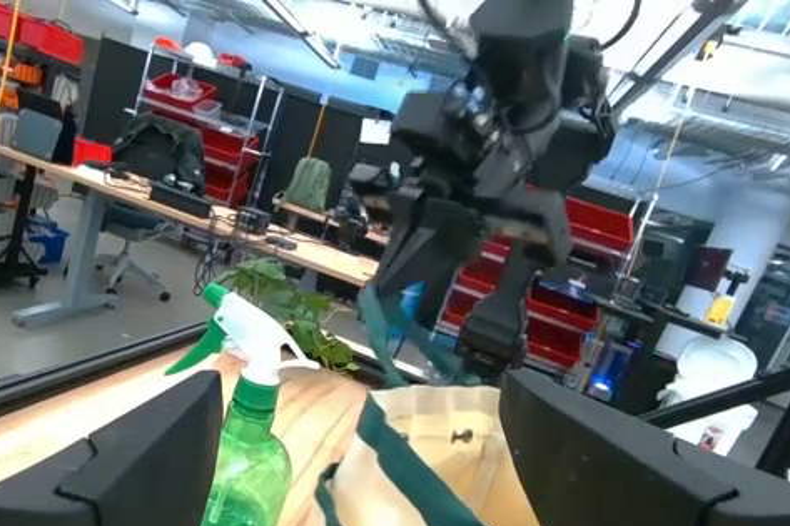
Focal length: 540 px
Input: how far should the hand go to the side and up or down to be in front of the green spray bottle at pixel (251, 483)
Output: Move 5.6 cm left and 18.4 cm down to align with the green spray bottle.
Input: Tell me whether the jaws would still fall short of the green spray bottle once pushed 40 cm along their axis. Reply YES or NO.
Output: NO
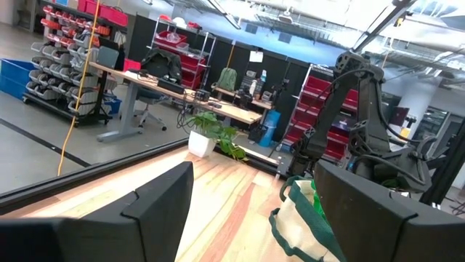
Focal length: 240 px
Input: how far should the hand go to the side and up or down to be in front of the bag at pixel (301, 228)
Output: Move 6.4 cm right and 13.5 cm down to align with the bag at pixel (301, 228).
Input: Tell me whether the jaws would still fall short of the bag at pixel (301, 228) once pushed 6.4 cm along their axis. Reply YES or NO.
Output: YES
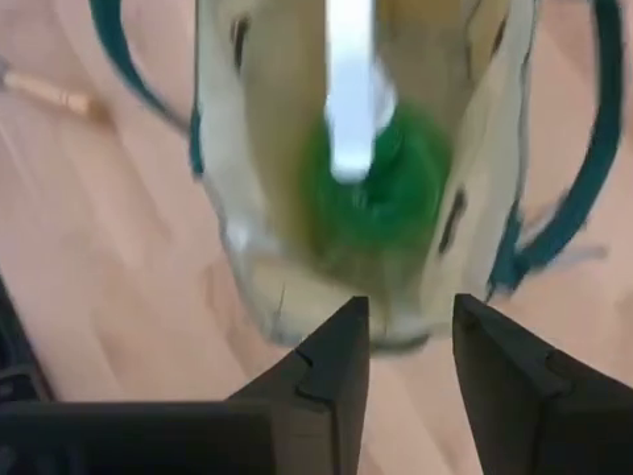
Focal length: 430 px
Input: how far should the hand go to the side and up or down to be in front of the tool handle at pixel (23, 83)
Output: Move 28.8 cm left and 5.3 cm up to align with the tool handle.
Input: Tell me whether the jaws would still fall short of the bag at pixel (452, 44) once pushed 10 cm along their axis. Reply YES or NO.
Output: YES
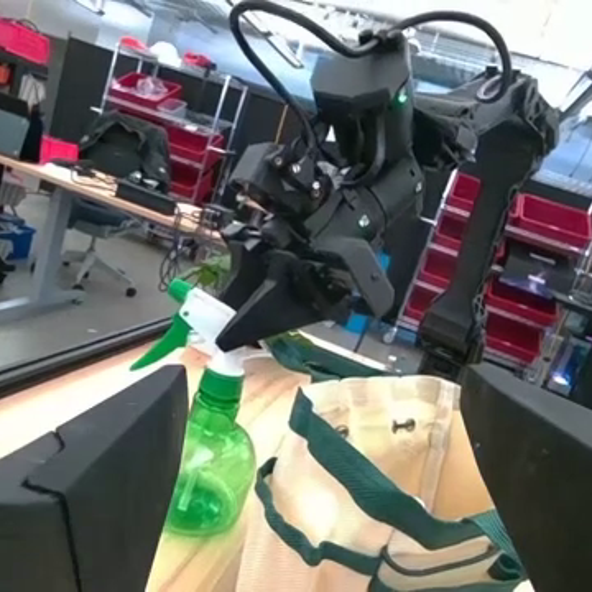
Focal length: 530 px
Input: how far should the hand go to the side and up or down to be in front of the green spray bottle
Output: Move 5.6 cm left and 18.4 cm down to align with the green spray bottle.
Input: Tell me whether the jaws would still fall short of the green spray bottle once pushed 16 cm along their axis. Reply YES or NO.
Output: YES
